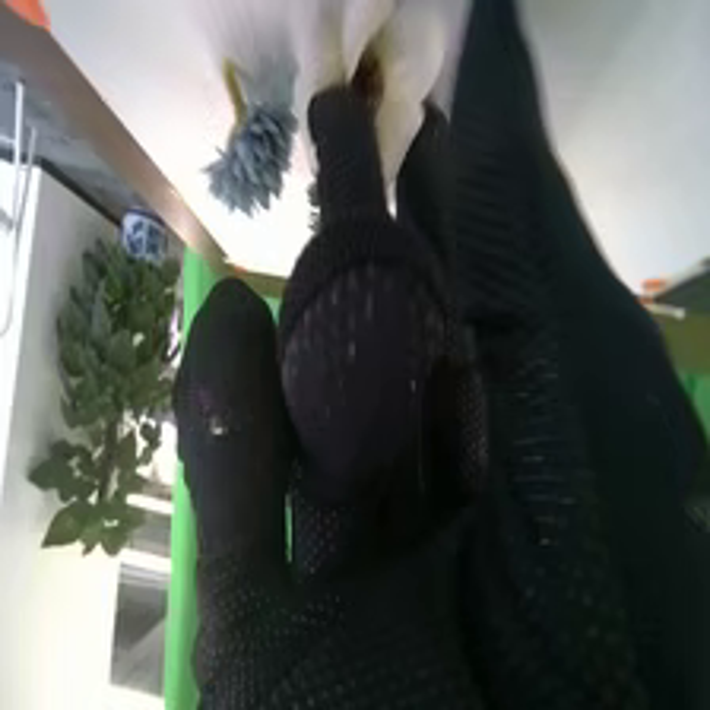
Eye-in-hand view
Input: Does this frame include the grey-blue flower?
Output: Yes.
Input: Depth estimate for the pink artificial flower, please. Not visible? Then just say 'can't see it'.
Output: can't see it
